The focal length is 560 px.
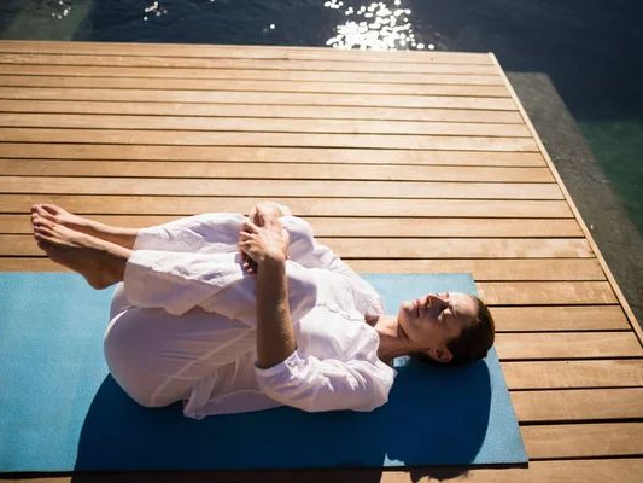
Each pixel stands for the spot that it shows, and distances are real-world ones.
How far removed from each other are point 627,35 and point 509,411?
5791mm

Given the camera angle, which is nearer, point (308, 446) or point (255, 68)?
point (308, 446)

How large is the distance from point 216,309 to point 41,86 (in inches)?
106

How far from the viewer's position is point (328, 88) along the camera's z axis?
3.77 metres

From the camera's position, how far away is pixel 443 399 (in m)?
2.04

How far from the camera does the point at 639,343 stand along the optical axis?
7.85 ft

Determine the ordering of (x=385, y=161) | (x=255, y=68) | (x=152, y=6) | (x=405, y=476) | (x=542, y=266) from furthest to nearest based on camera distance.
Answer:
(x=152, y=6) → (x=255, y=68) → (x=385, y=161) → (x=542, y=266) → (x=405, y=476)

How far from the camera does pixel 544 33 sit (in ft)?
20.3

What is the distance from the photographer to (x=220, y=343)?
1.68 m

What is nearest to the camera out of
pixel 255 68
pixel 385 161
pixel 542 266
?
pixel 542 266

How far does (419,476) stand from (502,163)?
206 cm

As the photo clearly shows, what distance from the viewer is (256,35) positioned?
231 inches

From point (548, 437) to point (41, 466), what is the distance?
1715 mm

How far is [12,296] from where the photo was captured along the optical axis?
2270mm

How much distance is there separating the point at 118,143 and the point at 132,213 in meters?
0.62

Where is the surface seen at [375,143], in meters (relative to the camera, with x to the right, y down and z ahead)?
(0.33, -0.59, 3.36)

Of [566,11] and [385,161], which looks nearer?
[385,161]

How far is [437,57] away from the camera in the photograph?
167 inches

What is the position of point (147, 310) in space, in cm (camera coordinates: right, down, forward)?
(-51, 20, 166)

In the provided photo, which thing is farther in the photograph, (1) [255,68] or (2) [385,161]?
(1) [255,68]

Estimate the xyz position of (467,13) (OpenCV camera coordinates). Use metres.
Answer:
(1.66, -2.58, 6.36)

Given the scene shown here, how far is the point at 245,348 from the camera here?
5.66ft

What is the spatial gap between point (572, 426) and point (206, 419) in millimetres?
1329
